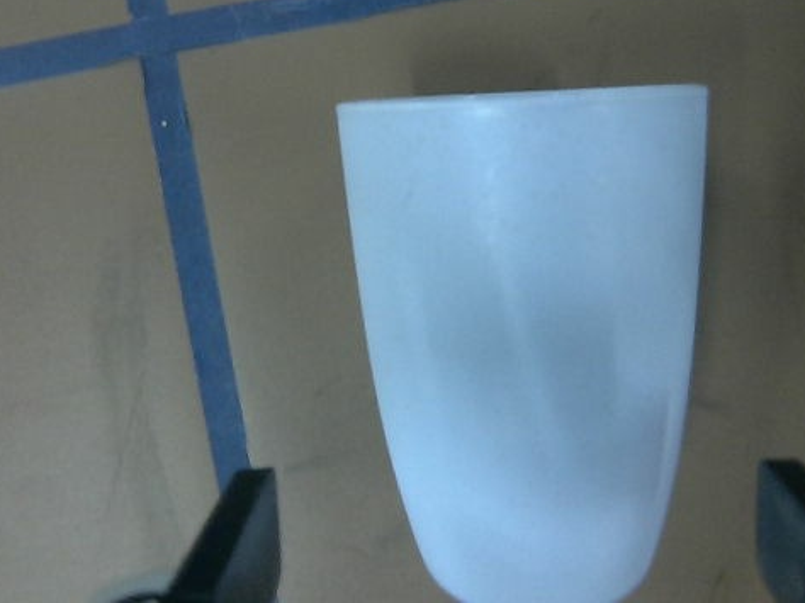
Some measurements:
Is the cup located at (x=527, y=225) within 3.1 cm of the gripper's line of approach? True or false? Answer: False
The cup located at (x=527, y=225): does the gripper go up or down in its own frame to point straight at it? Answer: Move up.
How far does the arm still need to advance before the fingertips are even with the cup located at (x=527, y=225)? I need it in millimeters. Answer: About 15 mm along the axis.
